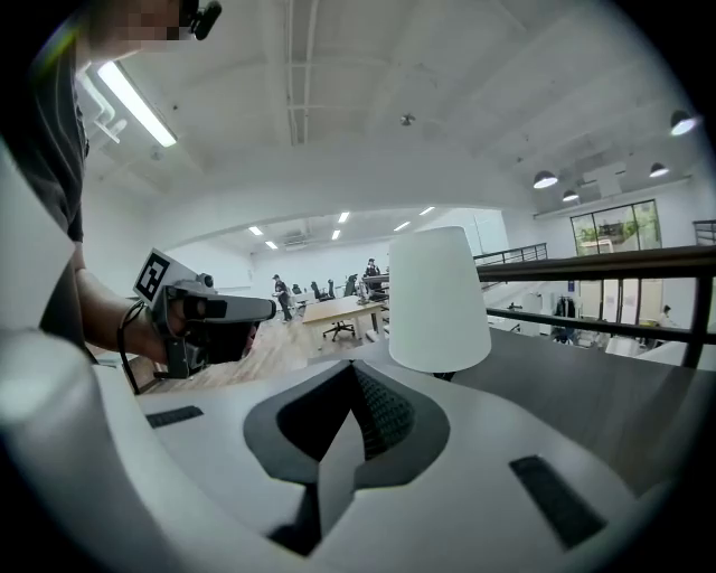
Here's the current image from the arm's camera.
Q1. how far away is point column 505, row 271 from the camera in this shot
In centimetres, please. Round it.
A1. 61 centimetres

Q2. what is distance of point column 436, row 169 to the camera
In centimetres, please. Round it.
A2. 297 centimetres

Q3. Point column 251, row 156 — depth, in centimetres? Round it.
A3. 213 centimetres

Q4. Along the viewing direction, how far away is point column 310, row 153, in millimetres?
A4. 2369 millimetres

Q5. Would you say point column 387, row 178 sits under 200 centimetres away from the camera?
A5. nope

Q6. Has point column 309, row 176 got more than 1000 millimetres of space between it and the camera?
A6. yep

